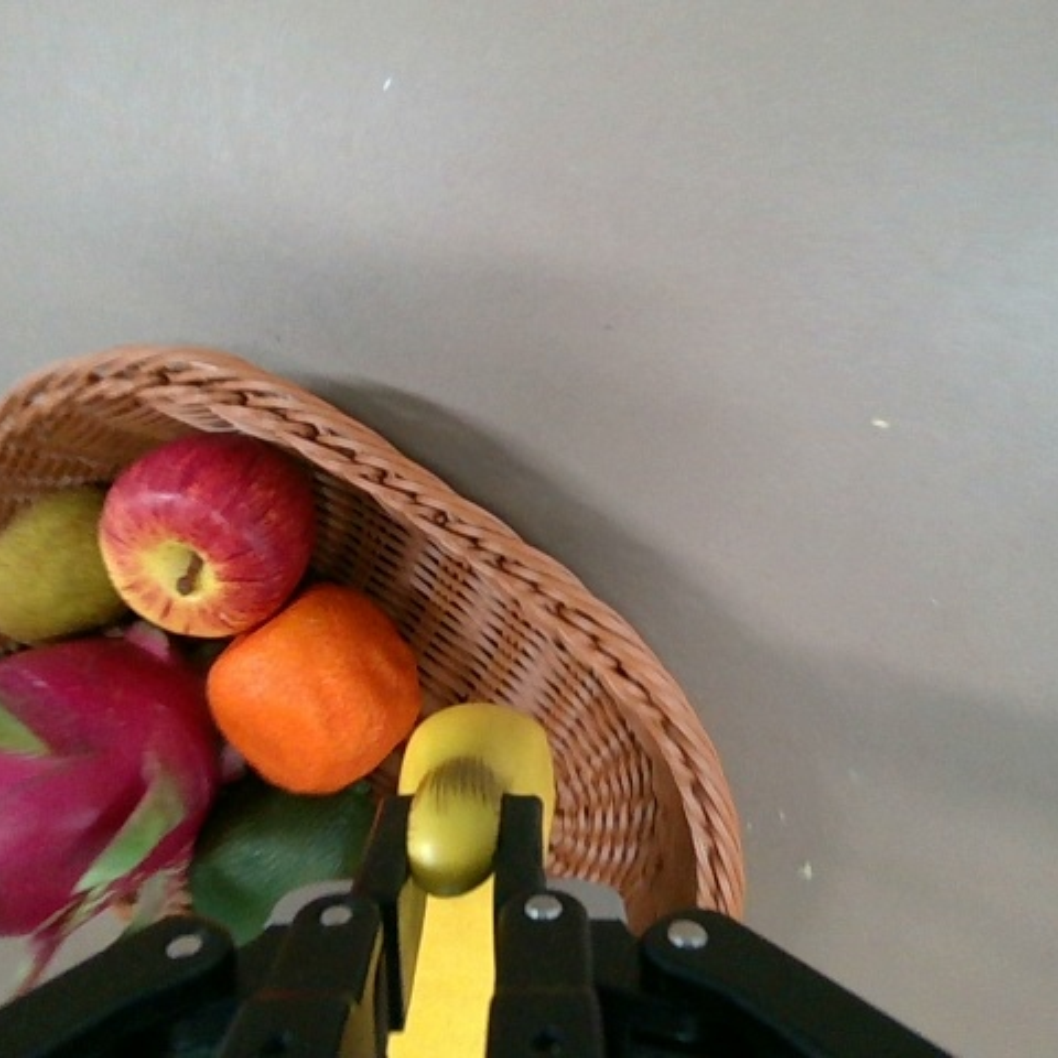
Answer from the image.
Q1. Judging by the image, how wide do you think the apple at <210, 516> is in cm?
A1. Approx. 7.2 cm.

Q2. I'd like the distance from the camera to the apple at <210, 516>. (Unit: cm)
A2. Approx. 28.6 cm.

